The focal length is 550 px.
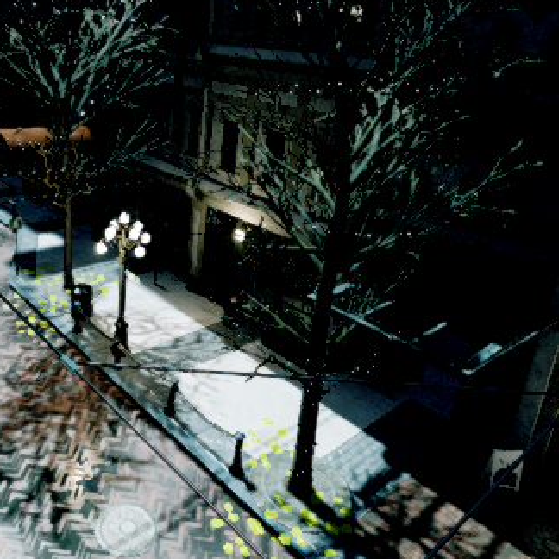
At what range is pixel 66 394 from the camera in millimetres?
12188

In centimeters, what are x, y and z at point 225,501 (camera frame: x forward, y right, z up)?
(1048, -107, -391)

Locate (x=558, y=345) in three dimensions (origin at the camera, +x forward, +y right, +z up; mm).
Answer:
(11122, 4753, -1068)

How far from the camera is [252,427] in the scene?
12.2 m

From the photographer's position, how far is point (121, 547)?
918cm

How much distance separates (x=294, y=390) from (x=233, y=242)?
14.7 ft

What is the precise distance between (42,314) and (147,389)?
4.41 metres

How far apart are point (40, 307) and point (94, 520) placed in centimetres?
730

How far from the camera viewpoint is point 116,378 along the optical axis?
12769 millimetres

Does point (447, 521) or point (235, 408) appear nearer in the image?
point (447, 521)

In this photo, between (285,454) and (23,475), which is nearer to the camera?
(23,475)

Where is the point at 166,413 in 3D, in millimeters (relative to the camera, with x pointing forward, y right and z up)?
(11921, -2461, -2798)

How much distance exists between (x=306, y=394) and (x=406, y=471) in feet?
10.4

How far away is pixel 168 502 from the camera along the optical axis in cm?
1017

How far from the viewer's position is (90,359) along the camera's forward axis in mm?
13300

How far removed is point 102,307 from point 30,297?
7.26ft

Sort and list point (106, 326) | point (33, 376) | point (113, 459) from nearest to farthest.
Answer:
point (113, 459)
point (33, 376)
point (106, 326)

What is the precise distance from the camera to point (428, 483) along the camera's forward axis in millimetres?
11715

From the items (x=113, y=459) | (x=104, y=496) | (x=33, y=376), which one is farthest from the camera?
(x=33, y=376)

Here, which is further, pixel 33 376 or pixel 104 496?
pixel 33 376

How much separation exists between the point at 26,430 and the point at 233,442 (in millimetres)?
4212

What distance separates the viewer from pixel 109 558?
29.5 ft

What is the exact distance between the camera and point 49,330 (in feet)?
47.0
